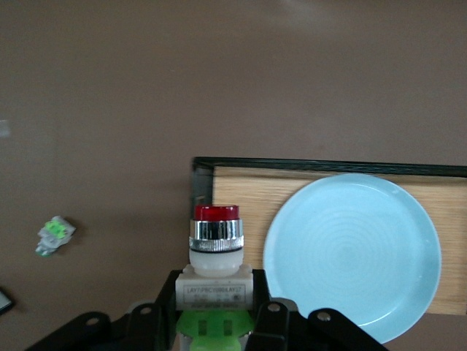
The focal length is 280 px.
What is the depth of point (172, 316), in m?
0.134
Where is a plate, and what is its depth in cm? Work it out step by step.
Pixel: (352, 248)
Endpoints: (272, 223), (439, 280)
Span in the image = √((439 − 272)² + (280 − 223)²) = 176 px
True span ≈ 18.8 cm
Distance from the camera = focal length × true span / span in the image = 280 × 18.8 / 176 = 29.9 cm
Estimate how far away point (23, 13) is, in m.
0.482
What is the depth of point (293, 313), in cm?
12.0
